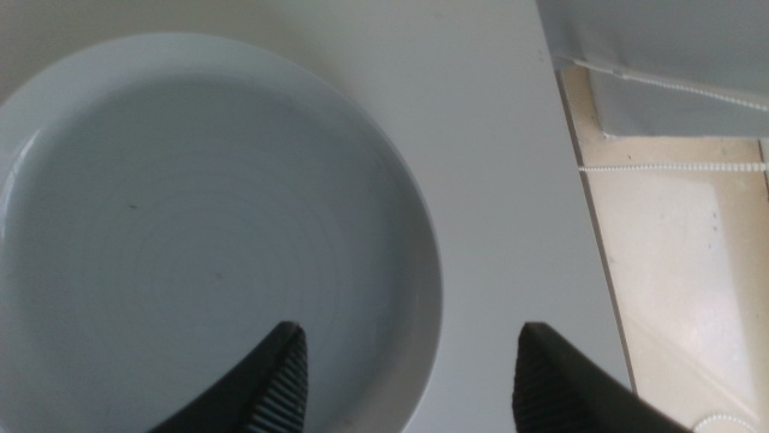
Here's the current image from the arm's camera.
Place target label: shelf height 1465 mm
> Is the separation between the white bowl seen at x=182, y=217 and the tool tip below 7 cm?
No
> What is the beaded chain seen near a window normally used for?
Raising and lowering a blind
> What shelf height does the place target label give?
The label gives a shelf height of 1465 mm.
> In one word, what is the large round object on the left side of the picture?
Plate
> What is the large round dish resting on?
A white flat surface
